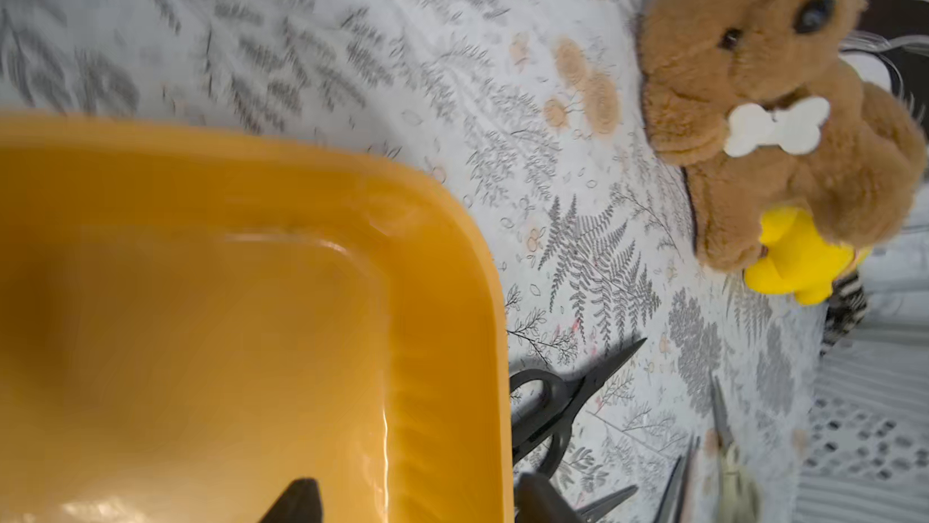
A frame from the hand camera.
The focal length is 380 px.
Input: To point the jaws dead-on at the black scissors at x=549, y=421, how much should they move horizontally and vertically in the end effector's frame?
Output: You'd move 8.6 centimeters right and 9.5 centimeters down.
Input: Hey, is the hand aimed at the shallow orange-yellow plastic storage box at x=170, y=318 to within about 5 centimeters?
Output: No.
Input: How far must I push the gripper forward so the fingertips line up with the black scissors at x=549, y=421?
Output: Around 11.2 centimeters to go.
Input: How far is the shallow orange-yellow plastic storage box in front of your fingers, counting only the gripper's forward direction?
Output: 5.2 centimeters.
